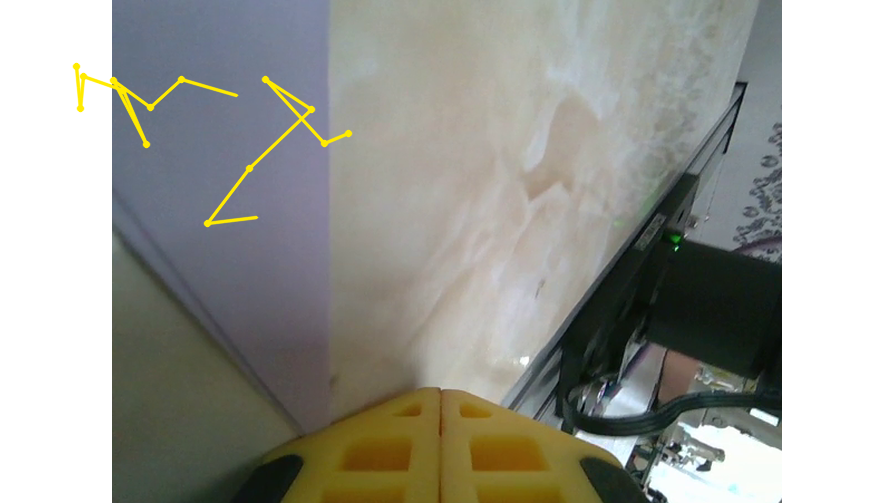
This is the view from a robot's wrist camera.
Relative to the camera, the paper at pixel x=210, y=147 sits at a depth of 4 cm.
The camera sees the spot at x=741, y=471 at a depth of 285 cm.
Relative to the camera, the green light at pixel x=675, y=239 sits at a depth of 24 cm.
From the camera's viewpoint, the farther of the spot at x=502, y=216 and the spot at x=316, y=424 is the spot at x=502, y=216.
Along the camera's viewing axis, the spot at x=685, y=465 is 301 cm out.
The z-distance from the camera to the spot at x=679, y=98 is 22 cm.
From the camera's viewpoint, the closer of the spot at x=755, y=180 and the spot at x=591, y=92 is the spot at x=591, y=92.
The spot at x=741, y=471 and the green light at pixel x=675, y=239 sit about 347 cm from each other.
